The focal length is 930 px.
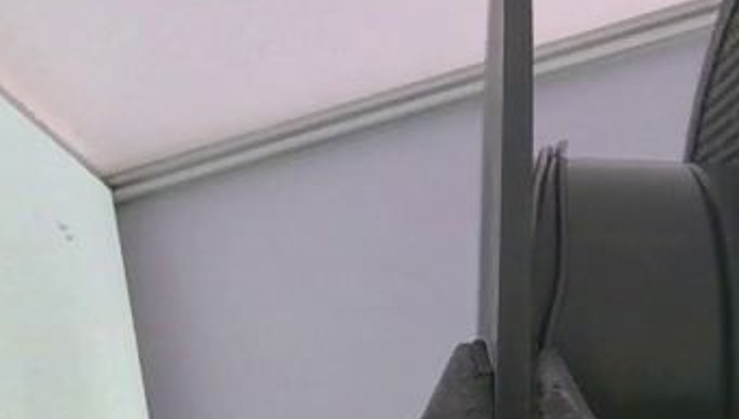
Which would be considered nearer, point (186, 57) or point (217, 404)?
point (186, 57)

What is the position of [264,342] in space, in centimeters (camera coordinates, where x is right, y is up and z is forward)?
(-10.6, -14.2, 101.1)

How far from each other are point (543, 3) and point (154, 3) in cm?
38.2

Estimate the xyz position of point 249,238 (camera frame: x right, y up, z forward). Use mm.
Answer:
(-127, -33, 1063)

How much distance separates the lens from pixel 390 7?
36.39 inches

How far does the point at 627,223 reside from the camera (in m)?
0.169

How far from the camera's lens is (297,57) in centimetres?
96.6

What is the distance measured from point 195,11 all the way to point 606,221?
0.750 m

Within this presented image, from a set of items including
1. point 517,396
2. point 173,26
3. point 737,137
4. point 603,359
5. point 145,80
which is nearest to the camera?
point 517,396

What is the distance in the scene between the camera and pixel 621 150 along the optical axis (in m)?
0.983

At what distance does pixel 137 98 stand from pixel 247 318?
25.2 cm

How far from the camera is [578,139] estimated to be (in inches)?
39.30

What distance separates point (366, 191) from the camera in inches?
41.55

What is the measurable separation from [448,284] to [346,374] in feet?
0.468

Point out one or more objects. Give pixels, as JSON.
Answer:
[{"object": "hub", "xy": [545, 234]}]

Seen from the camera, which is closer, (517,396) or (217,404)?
(517,396)

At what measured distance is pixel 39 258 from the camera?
834 mm

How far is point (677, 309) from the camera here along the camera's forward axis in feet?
0.518
